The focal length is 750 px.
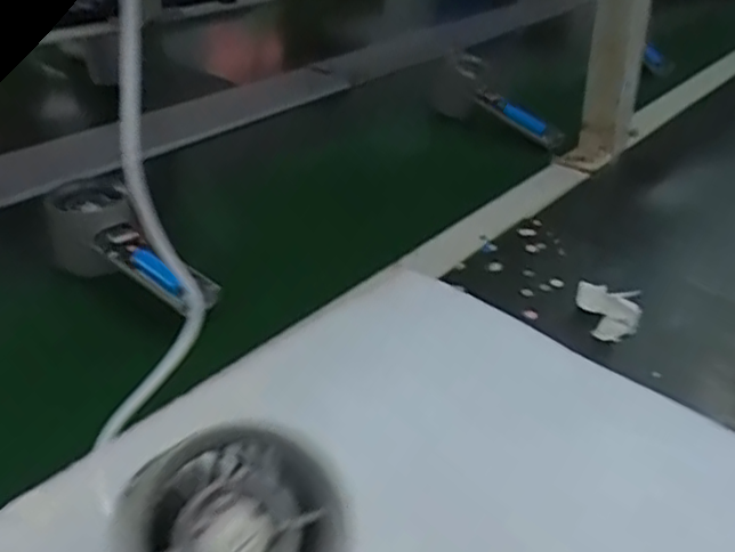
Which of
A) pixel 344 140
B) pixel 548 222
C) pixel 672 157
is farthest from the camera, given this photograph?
pixel 672 157

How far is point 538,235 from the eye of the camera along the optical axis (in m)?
0.615

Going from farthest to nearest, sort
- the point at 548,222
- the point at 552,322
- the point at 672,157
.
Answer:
the point at 672,157
the point at 548,222
the point at 552,322

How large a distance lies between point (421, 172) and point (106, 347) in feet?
1.353

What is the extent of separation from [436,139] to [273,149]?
18.9 centimetres

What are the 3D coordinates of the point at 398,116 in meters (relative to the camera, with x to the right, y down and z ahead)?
(0.035, -0.180, 0.843)

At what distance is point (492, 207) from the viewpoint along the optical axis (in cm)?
66.5

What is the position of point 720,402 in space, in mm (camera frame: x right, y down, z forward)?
(220, 79, 466)

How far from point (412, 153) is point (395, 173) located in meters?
0.030

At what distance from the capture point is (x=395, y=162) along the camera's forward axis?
2.780 feet

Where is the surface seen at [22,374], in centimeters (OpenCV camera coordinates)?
(-25.4, 7.3, 55.0)

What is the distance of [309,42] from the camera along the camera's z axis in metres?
1.616

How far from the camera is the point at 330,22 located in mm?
1543

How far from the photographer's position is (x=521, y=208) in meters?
0.679

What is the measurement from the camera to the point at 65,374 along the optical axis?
0.553 metres

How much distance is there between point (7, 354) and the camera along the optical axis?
1.815 feet

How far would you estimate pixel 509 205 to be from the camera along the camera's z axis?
67.5 centimetres

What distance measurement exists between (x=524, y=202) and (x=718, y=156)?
41.8cm

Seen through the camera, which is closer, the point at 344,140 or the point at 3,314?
the point at 3,314

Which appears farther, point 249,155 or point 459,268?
point 249,155

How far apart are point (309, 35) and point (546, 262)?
1166 mm

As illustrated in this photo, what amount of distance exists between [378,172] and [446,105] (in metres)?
0.106

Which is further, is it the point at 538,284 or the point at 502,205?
the point at 502,205
